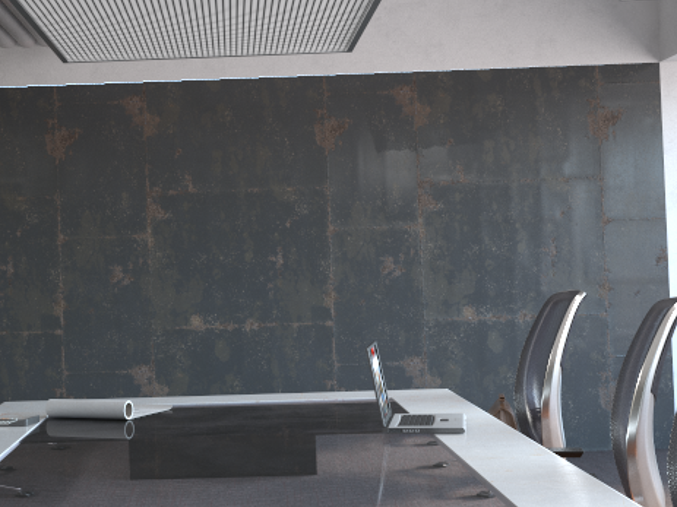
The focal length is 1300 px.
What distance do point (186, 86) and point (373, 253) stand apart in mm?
1666

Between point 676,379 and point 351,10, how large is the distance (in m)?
4.56

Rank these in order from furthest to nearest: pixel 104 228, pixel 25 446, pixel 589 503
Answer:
pixel 104 228, pixel 25 446, pixel 589 503

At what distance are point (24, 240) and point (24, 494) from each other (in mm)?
5416

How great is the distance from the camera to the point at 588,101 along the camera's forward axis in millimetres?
8792

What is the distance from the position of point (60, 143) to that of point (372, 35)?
7.21 ft

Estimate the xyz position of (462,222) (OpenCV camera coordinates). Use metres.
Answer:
(0.81, -0.21, 8.72)

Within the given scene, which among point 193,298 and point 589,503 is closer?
point 589,503

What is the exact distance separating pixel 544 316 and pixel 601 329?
355 cm

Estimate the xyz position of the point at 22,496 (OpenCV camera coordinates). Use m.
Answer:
(-0.80, 0.62, 3.25)

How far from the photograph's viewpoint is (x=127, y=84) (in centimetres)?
855

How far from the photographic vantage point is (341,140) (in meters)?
8.66

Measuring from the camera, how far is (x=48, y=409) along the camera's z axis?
4.88 m

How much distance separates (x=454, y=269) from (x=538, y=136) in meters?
1.04

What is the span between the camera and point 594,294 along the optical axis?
28.8 ft

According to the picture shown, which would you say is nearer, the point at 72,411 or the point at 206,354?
the point at 72,411

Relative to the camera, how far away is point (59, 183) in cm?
851

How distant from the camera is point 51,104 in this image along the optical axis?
8.50 metres

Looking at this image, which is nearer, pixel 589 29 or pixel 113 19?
pixel 113 19

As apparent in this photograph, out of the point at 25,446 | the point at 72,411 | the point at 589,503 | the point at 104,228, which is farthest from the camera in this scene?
the point at 104,228

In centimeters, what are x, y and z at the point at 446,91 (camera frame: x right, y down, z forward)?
(71, -108, 872)

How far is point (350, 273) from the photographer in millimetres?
8655

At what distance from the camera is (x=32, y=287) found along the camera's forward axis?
8.48 meters
